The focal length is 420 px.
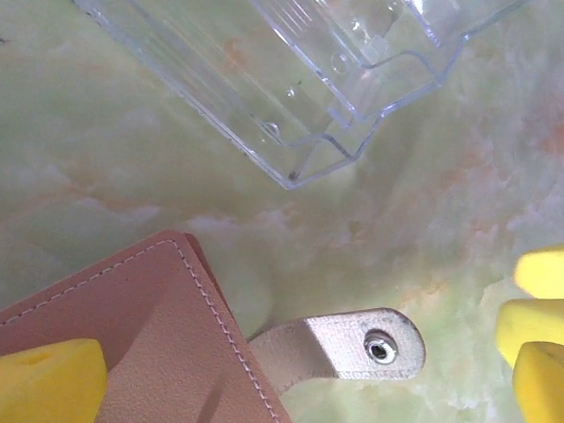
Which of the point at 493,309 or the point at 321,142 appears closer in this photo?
the point at 321,142

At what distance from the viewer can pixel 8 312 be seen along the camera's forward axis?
93 millimetres

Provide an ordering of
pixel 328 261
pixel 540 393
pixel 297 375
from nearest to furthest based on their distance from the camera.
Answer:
pixel 540 393 → pixel 297 375 → pixel 328 261

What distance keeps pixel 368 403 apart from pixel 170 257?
9.8 centimetres

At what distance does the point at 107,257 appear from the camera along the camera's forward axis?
0.373ft

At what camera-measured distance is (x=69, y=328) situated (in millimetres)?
97

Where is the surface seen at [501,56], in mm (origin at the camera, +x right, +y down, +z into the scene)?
(130, -92, 236)

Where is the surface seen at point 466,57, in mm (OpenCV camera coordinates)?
(99, -83, 216)

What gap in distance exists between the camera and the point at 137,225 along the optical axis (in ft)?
0.390

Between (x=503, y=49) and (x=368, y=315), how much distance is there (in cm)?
21.0

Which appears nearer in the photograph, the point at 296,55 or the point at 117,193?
the point at 117,193

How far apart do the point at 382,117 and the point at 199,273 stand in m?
0.103

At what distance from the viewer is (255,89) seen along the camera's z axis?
14.4 centimetres

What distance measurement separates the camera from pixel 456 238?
0.195 metres

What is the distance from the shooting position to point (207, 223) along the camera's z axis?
130 mm

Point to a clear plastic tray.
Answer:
[314, 49]

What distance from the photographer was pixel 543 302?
117 mm

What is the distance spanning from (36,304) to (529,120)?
268 mm
